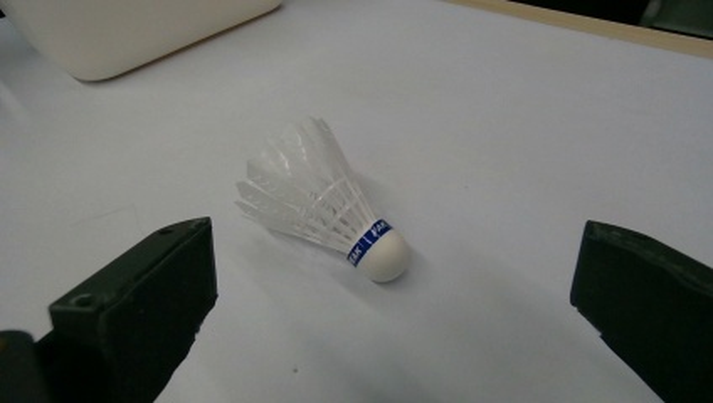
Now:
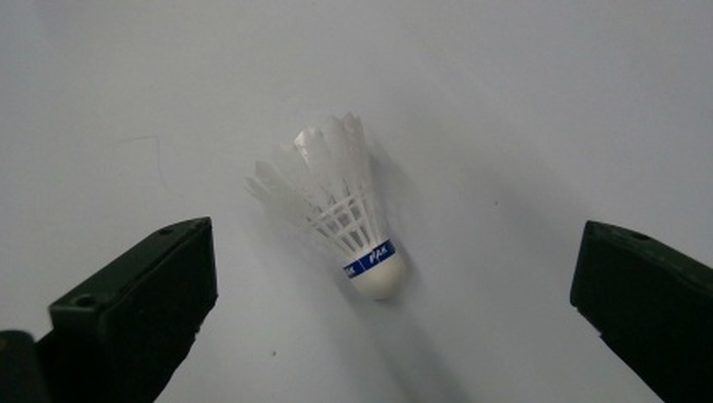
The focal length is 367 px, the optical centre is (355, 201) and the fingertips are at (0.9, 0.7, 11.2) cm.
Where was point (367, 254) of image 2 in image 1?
[368, 230]
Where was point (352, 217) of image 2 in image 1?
[346, 198]
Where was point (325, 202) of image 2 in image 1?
[318, 187]
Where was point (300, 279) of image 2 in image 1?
[303, 290]
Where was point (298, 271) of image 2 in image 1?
[300, 283]
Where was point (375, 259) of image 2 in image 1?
[378, 232]
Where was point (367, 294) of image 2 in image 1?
[377, 275]
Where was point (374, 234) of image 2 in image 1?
[368, 212]
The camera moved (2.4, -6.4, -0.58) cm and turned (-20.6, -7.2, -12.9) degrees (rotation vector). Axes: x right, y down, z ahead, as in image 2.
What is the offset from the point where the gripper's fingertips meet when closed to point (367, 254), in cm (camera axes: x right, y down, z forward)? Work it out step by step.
Match in image 1: (368, 230)
Lens distortion: small
Corrected for the turn = (368, 230) rotated by (20.6, 7.2, 12.9) degrees = (424, 104)
Disparity in y = 104 - 254 = -150 px
Pixels from centre = 104 - 201 = -97 px
Depth = (focal length · move down - pixels from centre · move ahead) / disparity = (367 · (-6.4) - (-97) · (-0.58)) / (-150) = (-2348.8 - 56.26) / (-150) = -2405.06 / (-150) = 16.0 cm
Right of the camera = (x - centre x) · depth / focal length = (367 - 355) · 16.0 / 367 = 0.5 cm
Down from the camera = (y - centre y) · depth / focal length = (254 - 201) · 16.0 / 367 = 2.3 cm
From the fingertips = (right, down, depth) - fingertips = (0.5, 2.3, 16.0) - (0.9, 0.7, 11.2) = (-0.4, 1.6, 4.8) cm
Would the fingertips close on that exact spot? no
